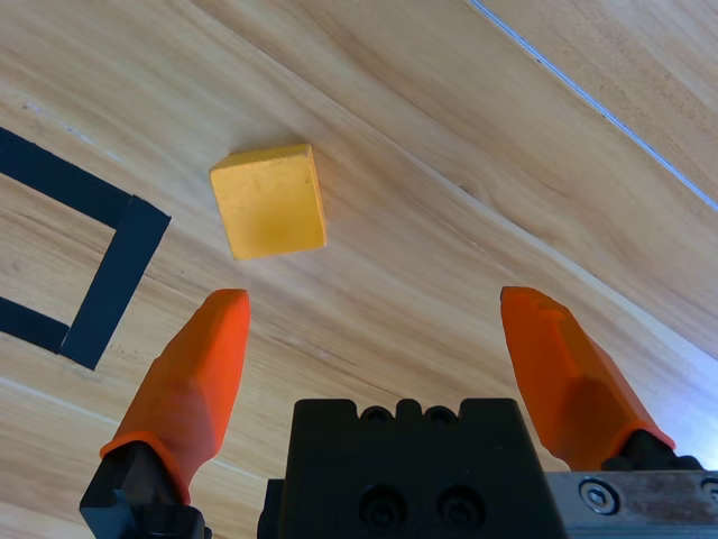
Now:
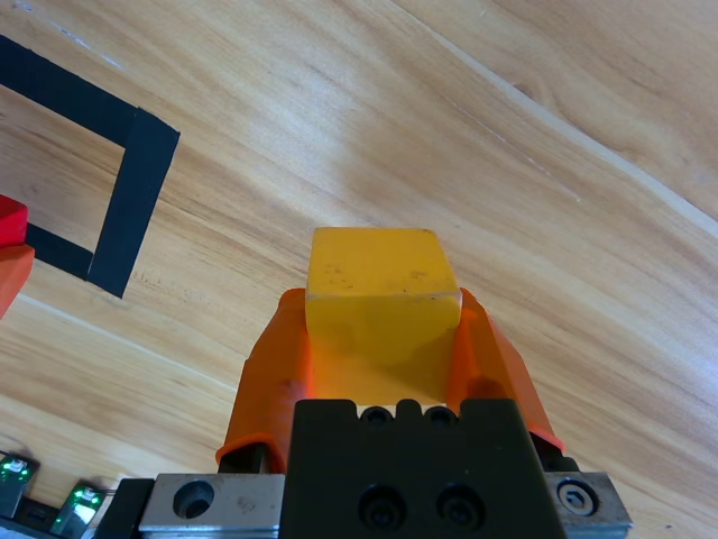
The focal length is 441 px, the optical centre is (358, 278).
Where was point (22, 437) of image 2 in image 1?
out of view
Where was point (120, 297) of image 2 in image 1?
[92, 369]
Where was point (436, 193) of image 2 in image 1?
[397, 270]
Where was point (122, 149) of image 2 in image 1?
[113, 231]
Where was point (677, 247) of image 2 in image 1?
[588, 311]
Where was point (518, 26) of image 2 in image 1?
[461, 143]
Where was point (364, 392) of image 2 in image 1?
hidden
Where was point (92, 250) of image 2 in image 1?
[69, 324]
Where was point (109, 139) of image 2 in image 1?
[101, 222]
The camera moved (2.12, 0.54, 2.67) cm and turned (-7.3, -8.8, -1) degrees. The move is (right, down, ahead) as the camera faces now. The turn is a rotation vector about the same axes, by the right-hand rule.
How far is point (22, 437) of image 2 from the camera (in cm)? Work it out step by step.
Same point in image 1: out of view, so can't triangulate
Depth by eye ≈ 30.3 cm
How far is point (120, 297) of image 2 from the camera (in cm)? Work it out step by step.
Same point in image 1: (92, 369)
Lens distortion: small
With the camera's turn undone = (92, 369) rotated by (7.3, 8.8, 1) degrees = (180, 303)
Disparity in x = 180 - 120 = 60 px
Pixels from centre = 180 - 358 = -178 px
Depth = (focal length × move right - pixels from centre × move ahead) / disparity = (441 × 2.12 - (-178) × 2.67) / 60 = (934.92 - (-475.26)) / 60 = 1410.18 / 60 = 23.5 cm
